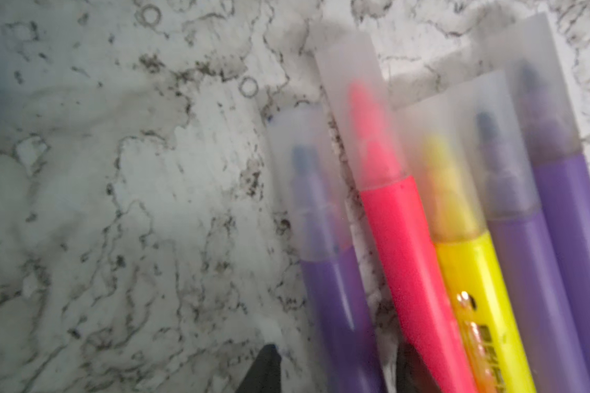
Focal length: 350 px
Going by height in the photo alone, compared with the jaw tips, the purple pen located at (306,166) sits higher.
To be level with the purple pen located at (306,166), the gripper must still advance 2 cm.
